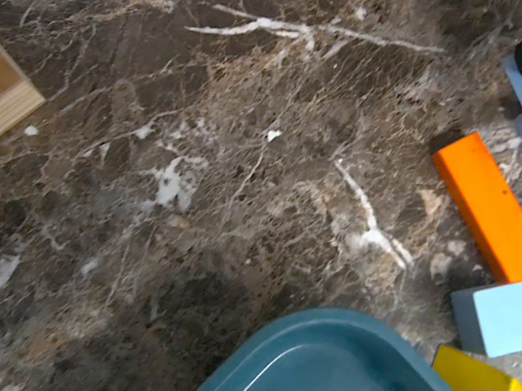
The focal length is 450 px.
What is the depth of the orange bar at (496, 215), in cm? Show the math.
True span: about 3.3 cm
Edges: (470, 230), (519, 203)
Span in the image = sqrt((519 - 470)^2 + (230 - 203)^2) = 56 px
Depth = focal length * true span / span in the image = 450 * 3.3 / 56 = 26.5 cm
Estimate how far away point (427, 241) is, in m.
0.265
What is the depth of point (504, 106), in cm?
29.9
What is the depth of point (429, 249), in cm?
26.4
